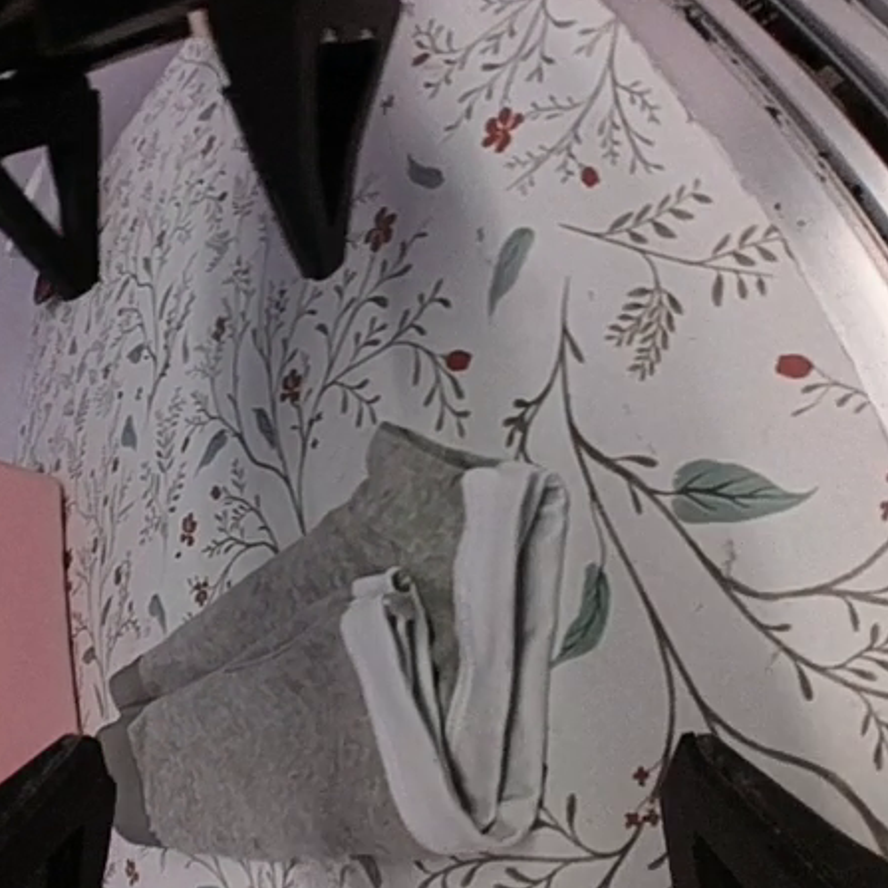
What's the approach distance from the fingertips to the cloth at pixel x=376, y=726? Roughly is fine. 5cm
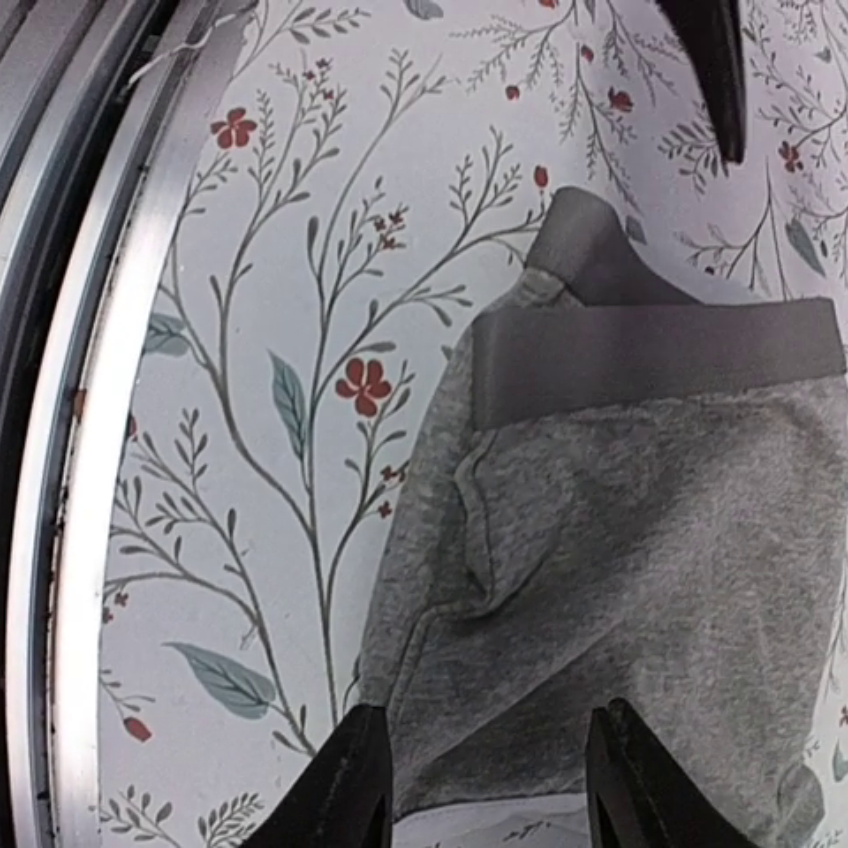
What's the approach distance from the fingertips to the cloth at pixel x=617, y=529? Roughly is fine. 9cm
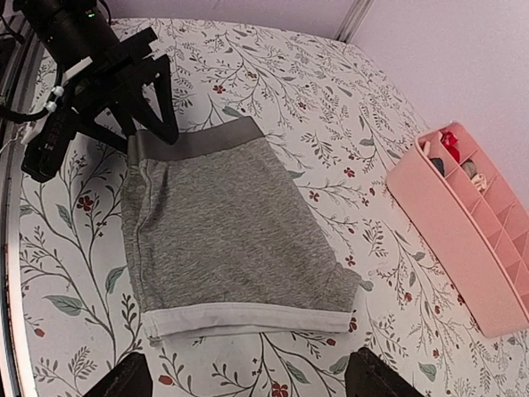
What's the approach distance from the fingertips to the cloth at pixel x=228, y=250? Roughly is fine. 16cm
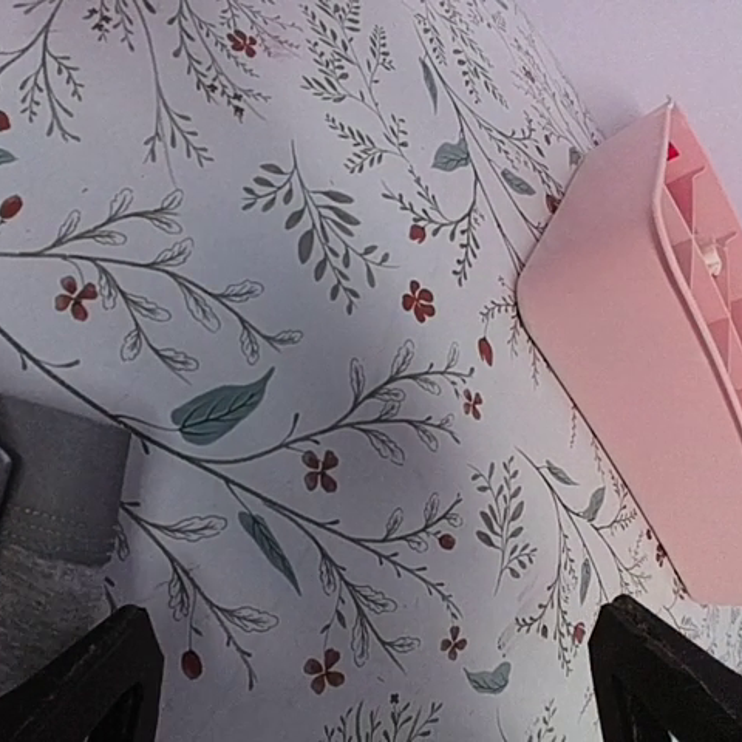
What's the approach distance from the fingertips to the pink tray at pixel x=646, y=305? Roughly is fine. 12cm
